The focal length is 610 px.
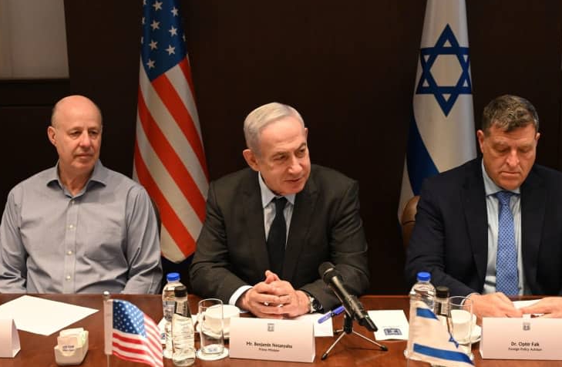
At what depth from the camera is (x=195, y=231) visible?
372 cm

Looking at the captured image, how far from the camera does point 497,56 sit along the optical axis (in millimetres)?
3836

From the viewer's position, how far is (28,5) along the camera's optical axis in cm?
419

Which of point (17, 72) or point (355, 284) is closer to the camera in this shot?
point (355, 284)

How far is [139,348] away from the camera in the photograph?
166 centimetres

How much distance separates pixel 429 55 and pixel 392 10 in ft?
1.54

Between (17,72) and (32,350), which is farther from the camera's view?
(17,72)

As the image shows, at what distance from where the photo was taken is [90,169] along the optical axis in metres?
2.94

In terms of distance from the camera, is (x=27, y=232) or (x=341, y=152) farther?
(x=341, y=152)

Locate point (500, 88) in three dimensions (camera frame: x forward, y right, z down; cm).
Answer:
(387, 140, -60)

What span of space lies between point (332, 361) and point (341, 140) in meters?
2.32

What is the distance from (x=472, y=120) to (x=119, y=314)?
8.39 feet

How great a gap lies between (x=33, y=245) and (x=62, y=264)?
0.55 ft

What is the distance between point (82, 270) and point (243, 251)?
839mm

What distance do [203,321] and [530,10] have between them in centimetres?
298

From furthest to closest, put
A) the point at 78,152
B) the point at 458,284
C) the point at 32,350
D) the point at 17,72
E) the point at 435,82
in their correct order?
1. the point at 17,72
2. the point at 435,82
3. the point at 78,152
4. the point at 458,284
5. the point at 32,350

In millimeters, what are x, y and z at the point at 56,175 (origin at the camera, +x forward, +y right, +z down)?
(2958, -1081, -39)

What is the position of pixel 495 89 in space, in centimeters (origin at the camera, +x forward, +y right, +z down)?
(388, 136, -60)

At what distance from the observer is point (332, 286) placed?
75.7 inches

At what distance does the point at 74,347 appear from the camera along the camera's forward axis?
1842mm

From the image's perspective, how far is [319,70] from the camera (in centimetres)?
392

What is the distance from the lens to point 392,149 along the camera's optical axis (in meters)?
4.00

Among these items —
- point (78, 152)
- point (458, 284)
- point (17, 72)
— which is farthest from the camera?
point (17, 72)
